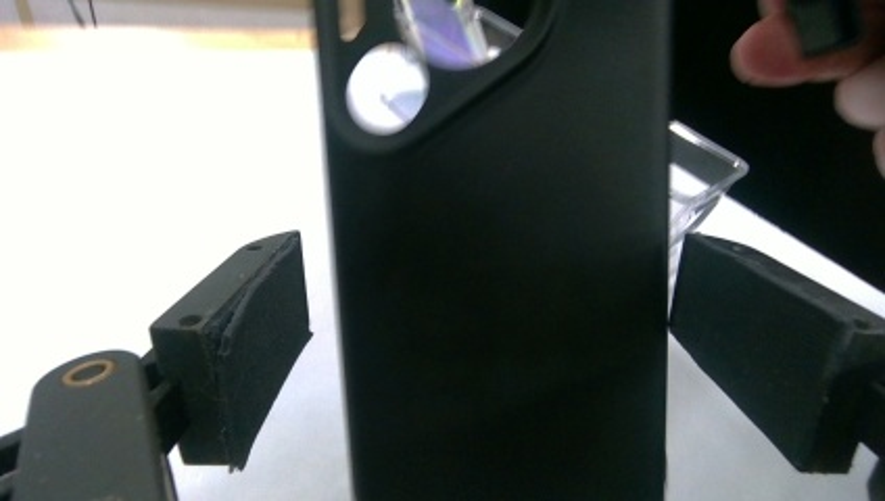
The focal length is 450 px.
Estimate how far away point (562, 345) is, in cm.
8.9
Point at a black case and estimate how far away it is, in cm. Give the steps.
Location: (499, 203)
Edge pixels: (335, 250), (666, 250)
Span in pixels = 666 - 335 = 331 px
True span: about 6.7 cm
Distance = focal length * true span / span in pixels = 450 * 6.7 / 331 = 9.1 cm
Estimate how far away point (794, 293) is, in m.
0.069
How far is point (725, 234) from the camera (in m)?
0.363
